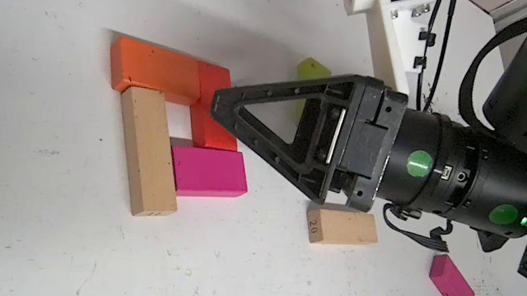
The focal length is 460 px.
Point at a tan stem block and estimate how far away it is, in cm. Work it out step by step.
Location: (146, 152)
Endpoints: (142, 88), (154, 214)
Apparent size = √((154 − 142)² + (214 − 88)²) = 127 px
Actual size ≈ 7.6 cm
Distance = focal length × actual size / apparent size = 460 × 7.6 / 127 = 27.5 cm
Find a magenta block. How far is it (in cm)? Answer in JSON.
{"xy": [208, 173], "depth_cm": 30.7}
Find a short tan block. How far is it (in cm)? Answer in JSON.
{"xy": [342, 225], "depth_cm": 38.1}
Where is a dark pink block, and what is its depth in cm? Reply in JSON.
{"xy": [453, 284], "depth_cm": 47.5}
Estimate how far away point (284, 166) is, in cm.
25.6
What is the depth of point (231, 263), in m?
0.32
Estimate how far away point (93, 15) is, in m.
0.30
